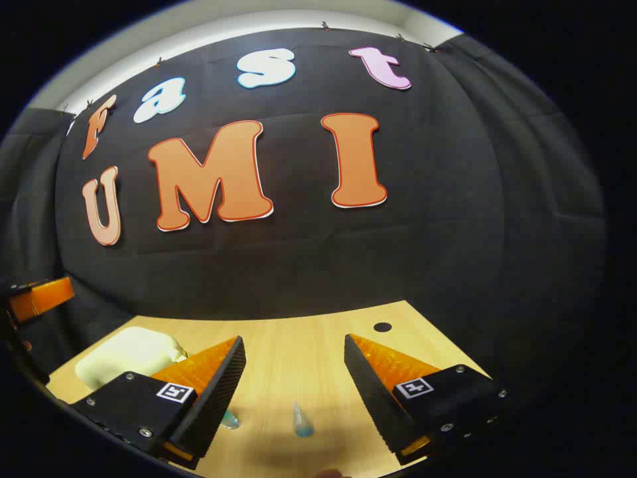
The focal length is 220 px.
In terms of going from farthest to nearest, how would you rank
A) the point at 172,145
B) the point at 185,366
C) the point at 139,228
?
1. the point at 139,228
2. the point at 172,145
3. the point at 185,366

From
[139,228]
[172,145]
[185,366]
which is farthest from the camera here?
[139,228]

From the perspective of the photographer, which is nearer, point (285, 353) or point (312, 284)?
point (285, 353)

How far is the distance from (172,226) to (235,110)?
0.431 metres

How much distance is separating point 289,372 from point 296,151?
62.1 cm

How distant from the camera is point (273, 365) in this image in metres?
0.423

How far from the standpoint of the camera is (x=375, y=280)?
25.96 inches

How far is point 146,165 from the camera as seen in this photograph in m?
0.463

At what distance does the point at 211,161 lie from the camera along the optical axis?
1.615 ft

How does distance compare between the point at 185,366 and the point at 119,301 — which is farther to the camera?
the point at 119,301

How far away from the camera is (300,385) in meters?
0.352

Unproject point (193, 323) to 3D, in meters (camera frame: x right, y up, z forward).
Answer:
(-0.439, -0.348, 0.617)

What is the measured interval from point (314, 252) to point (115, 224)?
70.2 centimetres

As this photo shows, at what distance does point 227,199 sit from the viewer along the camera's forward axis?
0.528 meters

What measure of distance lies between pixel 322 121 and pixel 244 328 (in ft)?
2.431

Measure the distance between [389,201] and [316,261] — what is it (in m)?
0.291

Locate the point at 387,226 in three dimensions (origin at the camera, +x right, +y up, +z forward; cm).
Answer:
(20.5, 4.2, 61.4)

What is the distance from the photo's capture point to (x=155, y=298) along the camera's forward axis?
58.6 centimetres

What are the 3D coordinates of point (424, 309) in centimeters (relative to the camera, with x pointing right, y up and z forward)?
(41.7, -29.6, 70.7)

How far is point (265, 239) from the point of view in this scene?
0.577 m

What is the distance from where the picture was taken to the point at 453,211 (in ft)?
2.047

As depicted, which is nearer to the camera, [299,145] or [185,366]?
[185,366]

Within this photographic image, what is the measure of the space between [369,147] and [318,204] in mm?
243
